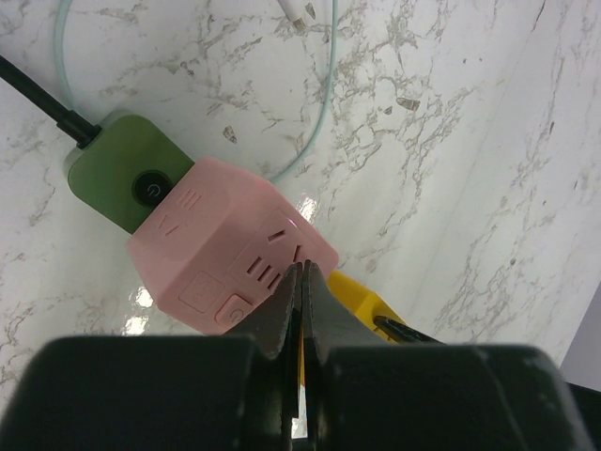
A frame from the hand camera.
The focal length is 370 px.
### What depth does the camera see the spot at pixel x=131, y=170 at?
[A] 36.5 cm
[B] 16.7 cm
[B] 16.7 cm

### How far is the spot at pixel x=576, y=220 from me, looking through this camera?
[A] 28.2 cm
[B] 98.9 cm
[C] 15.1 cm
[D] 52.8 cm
[D] 52.8 cm

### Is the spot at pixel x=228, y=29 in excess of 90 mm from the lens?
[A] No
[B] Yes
[B] Yes

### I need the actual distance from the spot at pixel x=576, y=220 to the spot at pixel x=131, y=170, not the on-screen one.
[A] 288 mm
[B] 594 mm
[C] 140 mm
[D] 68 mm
[B] 594 mm

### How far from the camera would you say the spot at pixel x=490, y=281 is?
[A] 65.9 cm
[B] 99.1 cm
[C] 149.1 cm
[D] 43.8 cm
[D] 43.8 cm

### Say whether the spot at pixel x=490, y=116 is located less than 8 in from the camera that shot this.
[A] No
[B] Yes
[A] No

